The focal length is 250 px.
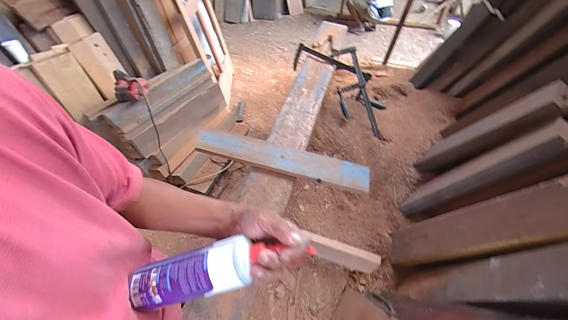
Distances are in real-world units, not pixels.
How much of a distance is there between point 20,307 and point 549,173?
1036mm

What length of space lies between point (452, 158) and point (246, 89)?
1.924 metres

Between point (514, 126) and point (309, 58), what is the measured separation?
3.649 ft

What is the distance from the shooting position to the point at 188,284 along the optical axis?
1.104 feet

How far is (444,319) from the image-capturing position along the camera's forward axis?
657 mm

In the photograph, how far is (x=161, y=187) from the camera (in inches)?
16.78

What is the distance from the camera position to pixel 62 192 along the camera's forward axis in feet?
0.789

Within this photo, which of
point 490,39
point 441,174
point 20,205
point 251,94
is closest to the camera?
point 20,205

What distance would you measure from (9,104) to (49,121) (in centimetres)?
3.2

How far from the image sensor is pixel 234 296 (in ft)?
2.354

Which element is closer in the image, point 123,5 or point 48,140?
point 48,140

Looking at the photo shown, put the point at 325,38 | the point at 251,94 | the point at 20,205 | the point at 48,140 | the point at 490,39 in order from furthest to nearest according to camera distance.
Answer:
1. the point at 251,94
2. the point at 325,38
3. the point at 490,39
4. the point at 48,140
5. the point at 20,205

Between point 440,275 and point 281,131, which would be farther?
point 281,131

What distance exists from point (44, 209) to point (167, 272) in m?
0.177

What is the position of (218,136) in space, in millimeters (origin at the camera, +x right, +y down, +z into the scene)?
(-280, -98, 1059)

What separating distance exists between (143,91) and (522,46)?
177.3 cm

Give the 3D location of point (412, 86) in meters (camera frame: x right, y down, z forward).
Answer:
(0.855, -0.488, 1.646)

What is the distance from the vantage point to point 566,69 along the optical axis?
0.801 meters

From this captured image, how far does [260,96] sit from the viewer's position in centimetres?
237.5

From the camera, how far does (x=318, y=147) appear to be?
1380 mm

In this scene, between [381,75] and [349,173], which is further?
[381,75]

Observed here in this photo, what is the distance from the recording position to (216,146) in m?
1.006

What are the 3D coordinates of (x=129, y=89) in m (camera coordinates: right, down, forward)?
(-0.775, -0.356, 1.246)
